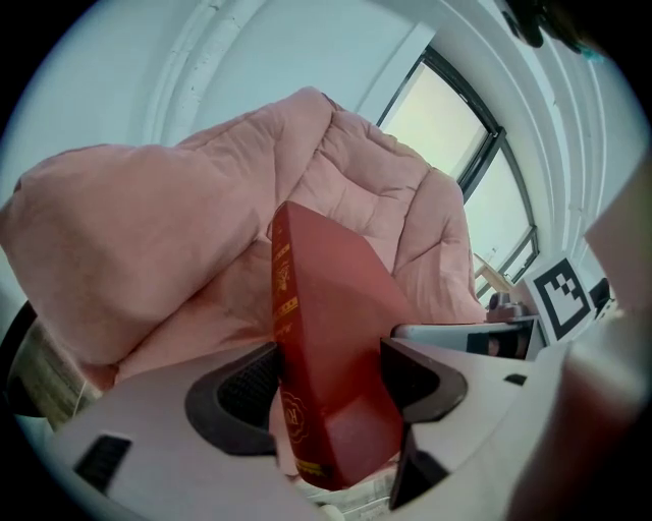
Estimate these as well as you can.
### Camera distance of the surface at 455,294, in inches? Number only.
9.1

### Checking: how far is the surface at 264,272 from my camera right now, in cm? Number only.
25.4

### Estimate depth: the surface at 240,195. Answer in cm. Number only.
18.3

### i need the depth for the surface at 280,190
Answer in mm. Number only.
329

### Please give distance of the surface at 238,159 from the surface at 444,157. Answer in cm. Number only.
132.1

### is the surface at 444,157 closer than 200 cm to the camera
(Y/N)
Y

